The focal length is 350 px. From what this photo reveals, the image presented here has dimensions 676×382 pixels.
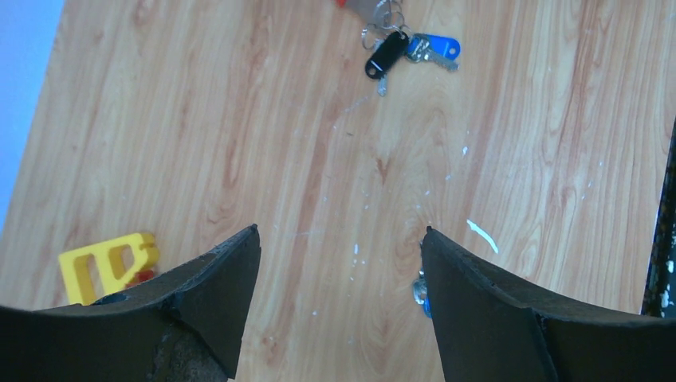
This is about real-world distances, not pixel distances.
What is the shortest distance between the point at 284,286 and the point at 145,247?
16.9cm

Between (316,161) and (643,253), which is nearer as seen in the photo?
(643,253)

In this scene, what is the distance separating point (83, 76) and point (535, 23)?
530 millimetres

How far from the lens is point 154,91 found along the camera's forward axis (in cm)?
40.7

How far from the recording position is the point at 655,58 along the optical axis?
0.253 metres

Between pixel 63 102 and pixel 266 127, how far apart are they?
320 mm

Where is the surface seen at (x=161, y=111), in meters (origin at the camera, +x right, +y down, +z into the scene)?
(-0.213, -0.097, 0.400)

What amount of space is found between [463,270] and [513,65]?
0.819 feet

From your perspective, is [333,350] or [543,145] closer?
[543,145]

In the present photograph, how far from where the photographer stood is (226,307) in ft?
0.343

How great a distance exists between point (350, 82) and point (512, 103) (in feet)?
0.472

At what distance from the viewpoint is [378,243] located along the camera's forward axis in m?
0.302

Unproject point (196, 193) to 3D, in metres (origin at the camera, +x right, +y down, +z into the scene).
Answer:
(-0.159, 0.000, 0.370)

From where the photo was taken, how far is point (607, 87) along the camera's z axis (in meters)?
0.261

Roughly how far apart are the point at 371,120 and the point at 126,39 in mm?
347

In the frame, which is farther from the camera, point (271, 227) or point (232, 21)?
point (232, 21)

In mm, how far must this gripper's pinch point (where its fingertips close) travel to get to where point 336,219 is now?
167

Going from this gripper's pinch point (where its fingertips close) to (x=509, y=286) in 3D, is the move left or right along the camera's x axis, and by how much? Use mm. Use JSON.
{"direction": "right", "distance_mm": 43}

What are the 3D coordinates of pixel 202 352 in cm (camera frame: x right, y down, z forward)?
(-3.6, 4.0, 8.6)

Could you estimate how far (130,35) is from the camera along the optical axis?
0.431 metres

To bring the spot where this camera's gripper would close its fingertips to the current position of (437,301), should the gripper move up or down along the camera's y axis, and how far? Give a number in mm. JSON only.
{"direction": "down", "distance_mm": 21}

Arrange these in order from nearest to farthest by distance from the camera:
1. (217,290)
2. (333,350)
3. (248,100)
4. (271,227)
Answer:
(217,290), (333,350), (271,227), (248,100)

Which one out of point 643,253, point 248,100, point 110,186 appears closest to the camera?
point 643,253

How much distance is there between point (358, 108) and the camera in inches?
12.70

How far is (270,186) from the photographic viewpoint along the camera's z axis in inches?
13.48

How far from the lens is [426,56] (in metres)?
0.305

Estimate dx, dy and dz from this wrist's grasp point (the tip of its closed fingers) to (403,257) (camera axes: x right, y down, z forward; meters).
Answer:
(0.052, 0.037, 0.145)
